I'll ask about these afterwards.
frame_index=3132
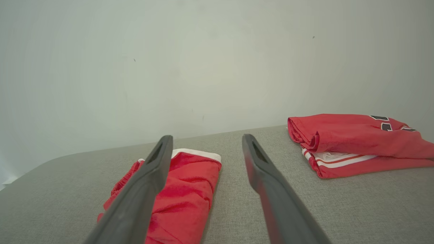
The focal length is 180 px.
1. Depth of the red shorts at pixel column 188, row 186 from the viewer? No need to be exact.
24 cm.
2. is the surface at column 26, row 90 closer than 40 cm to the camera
Nope.
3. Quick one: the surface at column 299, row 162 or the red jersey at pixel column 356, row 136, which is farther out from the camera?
The surface at column 299, row 162.
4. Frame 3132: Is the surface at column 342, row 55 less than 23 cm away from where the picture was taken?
Nope.
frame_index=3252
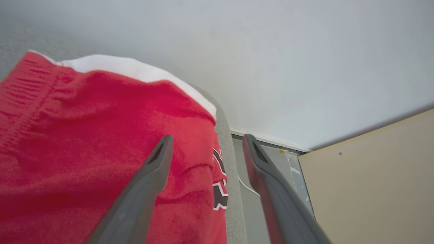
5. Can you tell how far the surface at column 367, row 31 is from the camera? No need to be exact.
37 cm.
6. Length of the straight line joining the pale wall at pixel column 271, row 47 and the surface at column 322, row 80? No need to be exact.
20 cm.
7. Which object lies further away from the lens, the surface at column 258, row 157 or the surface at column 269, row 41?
The surface at column 269, row 41.
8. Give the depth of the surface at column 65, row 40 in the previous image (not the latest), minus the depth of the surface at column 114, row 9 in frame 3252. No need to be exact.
31 cm.
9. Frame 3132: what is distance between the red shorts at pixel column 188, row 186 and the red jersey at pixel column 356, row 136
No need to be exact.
26 cm.
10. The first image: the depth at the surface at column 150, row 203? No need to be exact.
7 cm.
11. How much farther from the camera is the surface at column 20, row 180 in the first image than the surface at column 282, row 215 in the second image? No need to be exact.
39 cm.
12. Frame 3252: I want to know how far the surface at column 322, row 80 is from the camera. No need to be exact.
48 cm.
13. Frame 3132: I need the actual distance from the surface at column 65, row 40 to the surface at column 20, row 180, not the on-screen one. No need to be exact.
48 cm.
